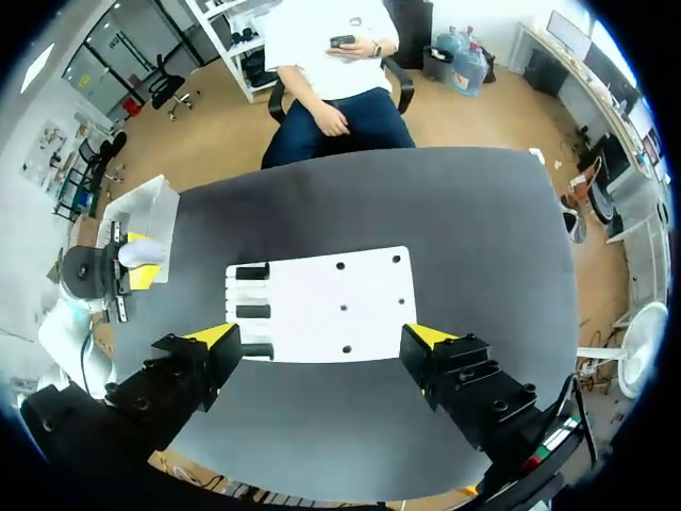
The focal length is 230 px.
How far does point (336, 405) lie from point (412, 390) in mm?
114

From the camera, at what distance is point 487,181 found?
1.052 ft

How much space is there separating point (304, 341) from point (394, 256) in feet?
0.589

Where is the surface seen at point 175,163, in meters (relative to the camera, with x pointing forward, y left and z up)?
(1.642, 1.426, 0.790)

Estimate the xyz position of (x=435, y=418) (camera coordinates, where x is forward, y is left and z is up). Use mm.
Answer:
(241, -165, -262)

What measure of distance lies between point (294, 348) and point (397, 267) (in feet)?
0.630

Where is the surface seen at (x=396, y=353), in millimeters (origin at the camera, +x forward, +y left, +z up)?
(279, -95, -147)

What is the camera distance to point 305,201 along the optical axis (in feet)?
1.233

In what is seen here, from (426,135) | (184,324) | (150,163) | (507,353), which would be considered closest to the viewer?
(507,353)

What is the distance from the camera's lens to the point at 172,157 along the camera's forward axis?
1678mm

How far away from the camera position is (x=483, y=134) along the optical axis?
3.689 feet

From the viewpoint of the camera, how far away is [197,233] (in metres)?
0.410

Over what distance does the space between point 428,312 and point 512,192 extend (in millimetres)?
280

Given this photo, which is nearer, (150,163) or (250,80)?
(250,80)

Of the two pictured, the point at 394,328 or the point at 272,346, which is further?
the point at 272,346

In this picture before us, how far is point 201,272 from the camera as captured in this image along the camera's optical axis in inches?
15.10

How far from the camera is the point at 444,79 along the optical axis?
1263 mm

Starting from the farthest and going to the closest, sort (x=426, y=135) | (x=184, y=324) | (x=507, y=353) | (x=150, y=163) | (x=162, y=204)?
(x=150, y=163) → (x=426, y=135) → (x=162, y=204) → (x=184, y=324) → (x=507, y=353)

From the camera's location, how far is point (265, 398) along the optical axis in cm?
30.0

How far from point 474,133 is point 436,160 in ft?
4.185

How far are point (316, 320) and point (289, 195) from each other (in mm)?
217

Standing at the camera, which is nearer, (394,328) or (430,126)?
(394,328)

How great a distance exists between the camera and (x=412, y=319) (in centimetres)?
28.8
